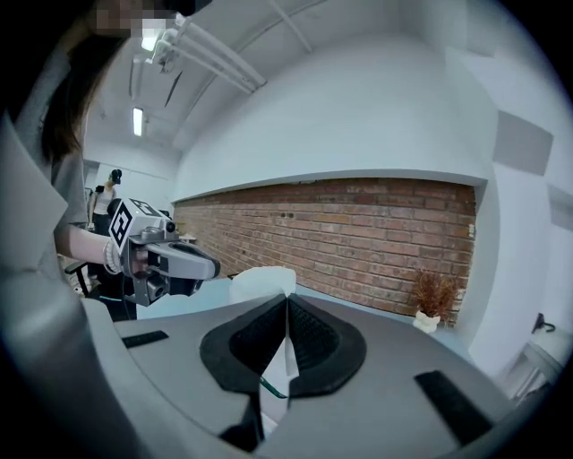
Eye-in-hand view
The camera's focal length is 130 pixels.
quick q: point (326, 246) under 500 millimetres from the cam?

no

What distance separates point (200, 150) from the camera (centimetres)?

208.7

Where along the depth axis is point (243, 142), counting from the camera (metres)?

1.182

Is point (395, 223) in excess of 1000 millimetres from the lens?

no

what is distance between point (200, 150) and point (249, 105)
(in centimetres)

146.7

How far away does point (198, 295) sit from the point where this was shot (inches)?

20.2

